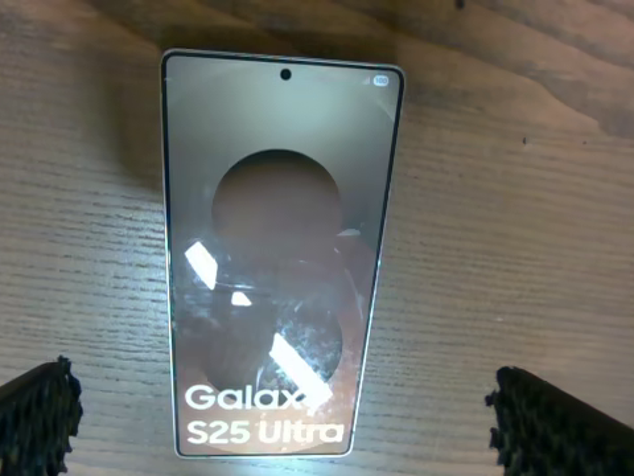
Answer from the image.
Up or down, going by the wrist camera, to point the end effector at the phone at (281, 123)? up
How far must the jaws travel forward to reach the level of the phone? ~7.1 cm
